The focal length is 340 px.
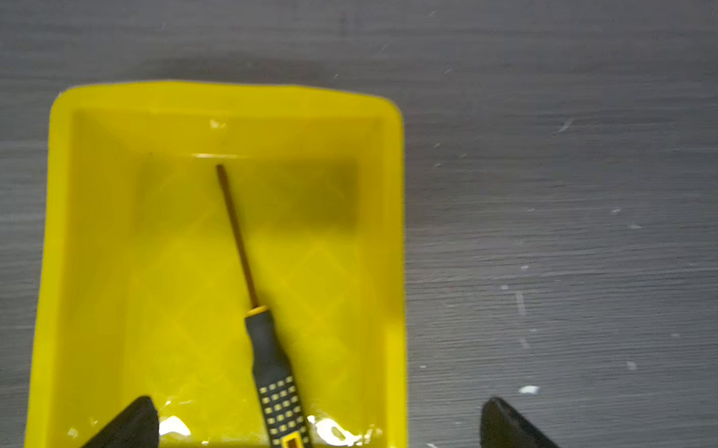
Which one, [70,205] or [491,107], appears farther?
[491,107]

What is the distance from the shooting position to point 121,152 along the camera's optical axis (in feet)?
0.66

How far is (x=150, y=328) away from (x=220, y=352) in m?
0.05

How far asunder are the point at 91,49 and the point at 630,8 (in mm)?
409

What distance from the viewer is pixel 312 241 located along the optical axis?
0.761 feet

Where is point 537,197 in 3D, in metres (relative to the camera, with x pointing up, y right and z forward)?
(0.018, 0.129, 0.261)

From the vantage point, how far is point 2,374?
0.663ft

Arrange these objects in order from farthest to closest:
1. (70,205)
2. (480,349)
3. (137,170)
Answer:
(480,349)
(137,170)
(70,205)

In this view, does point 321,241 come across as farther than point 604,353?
No

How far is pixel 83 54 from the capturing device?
0.22 metres

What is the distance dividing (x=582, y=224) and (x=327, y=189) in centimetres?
18.7

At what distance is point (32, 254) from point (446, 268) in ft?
0.92

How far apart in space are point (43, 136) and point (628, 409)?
1.450ft

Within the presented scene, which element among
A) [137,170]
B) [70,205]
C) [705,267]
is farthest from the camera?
[705,267]

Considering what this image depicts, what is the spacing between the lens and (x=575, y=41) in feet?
0.91

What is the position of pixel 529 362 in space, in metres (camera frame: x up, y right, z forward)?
(-0.090, 0.117, 0.250)

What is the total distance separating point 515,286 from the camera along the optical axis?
0.830 ft

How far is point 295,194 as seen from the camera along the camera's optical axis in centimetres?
23.4

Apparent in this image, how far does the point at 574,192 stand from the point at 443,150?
0.10 meters

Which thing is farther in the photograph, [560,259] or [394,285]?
[560,259]

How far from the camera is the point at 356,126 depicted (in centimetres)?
18.4

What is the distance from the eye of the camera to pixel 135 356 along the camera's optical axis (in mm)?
212

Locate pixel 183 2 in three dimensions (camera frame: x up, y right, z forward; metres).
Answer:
(0.151, -0.129, 0.237)
